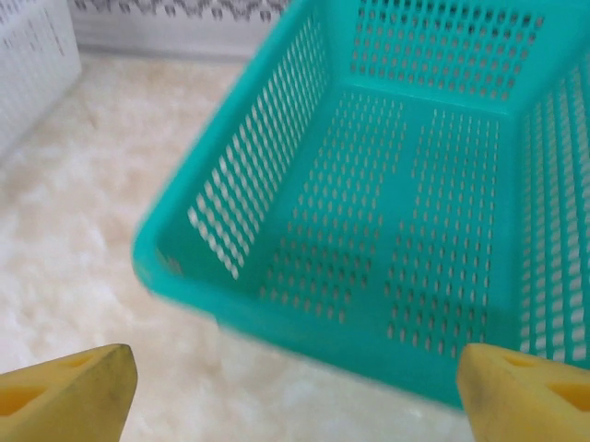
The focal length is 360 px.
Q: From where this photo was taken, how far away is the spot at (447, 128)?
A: 14.3 in
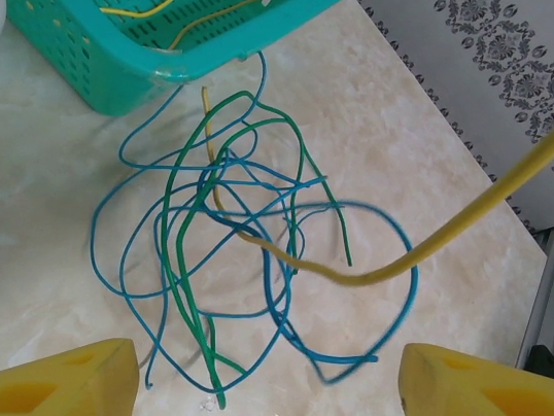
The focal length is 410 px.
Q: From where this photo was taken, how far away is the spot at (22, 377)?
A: 2.8 in
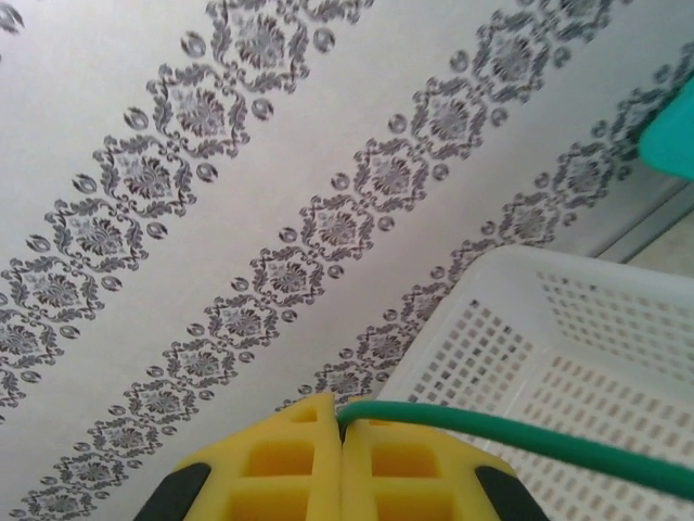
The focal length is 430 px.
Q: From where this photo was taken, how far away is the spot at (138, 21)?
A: 9.8 in
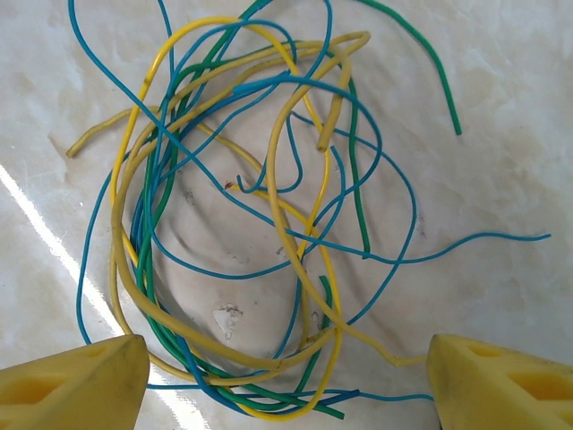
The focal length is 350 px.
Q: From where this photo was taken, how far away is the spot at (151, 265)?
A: 6.7 in
